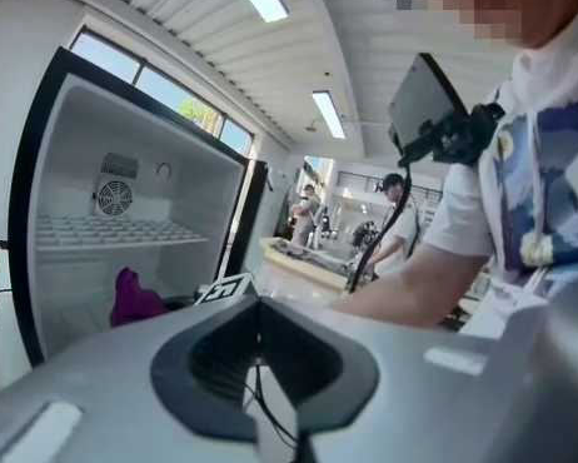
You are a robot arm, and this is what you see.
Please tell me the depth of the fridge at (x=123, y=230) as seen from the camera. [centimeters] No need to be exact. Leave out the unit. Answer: 26
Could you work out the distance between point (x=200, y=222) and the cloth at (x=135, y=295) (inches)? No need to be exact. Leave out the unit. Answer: 10
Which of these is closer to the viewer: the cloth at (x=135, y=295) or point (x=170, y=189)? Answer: cloth at (x=135, y=295)
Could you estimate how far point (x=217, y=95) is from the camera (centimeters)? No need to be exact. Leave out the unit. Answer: 217
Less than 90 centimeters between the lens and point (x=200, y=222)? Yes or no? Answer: yes
